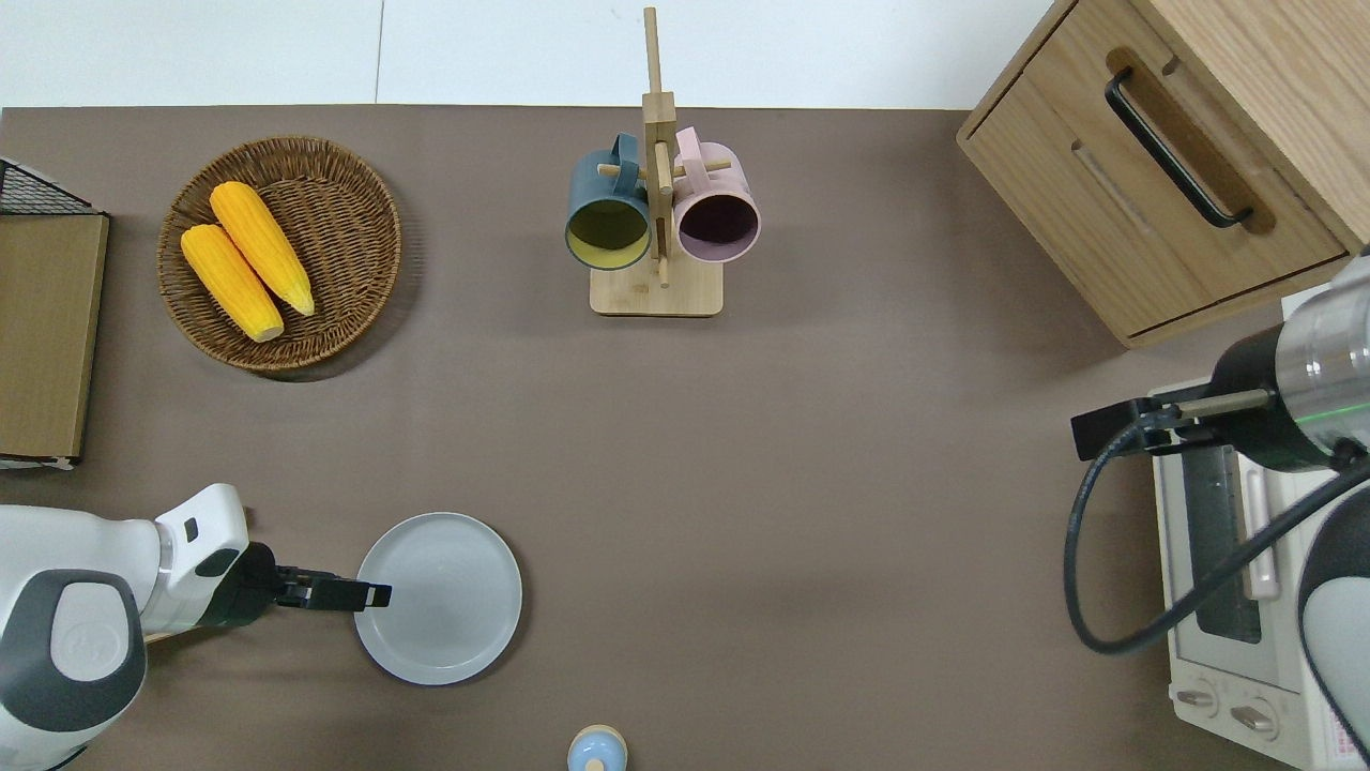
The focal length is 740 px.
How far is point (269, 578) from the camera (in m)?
0.652
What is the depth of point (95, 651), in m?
0.491
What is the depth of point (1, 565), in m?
0.490
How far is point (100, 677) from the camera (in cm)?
48.6
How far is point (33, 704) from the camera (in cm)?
45.7
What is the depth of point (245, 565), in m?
0.638
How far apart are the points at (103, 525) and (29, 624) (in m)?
0.104
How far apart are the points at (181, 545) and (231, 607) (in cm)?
7.5
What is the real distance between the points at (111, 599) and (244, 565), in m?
0.123
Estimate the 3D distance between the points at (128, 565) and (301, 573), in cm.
15.3
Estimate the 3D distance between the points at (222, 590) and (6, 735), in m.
0.172
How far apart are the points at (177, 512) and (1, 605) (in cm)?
13.9
